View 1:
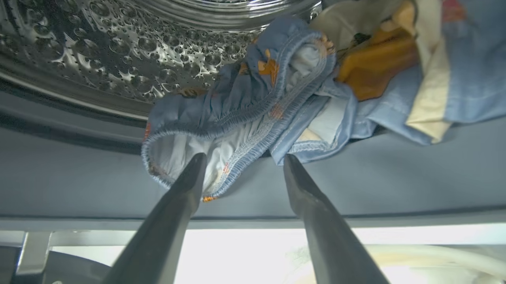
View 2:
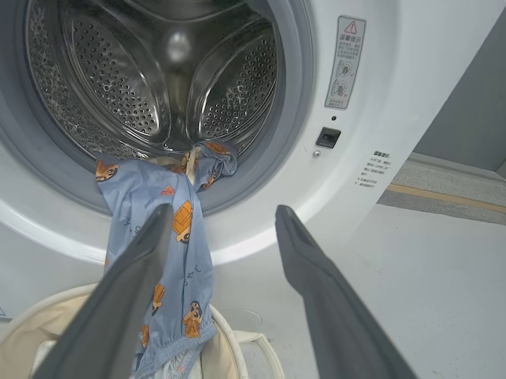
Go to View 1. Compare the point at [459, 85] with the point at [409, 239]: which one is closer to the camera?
the point at [459, 85]
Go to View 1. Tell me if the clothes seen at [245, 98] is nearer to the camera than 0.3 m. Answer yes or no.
yes
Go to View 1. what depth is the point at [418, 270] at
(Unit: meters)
0.194 m
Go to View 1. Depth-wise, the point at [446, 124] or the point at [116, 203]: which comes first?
the point at [446, 124]
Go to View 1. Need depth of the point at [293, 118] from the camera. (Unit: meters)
0.162 m
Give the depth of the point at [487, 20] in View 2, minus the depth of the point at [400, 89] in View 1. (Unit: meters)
0.113 m
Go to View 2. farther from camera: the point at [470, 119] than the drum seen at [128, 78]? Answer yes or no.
yes
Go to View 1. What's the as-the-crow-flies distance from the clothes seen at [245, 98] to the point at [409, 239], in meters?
0.198 m
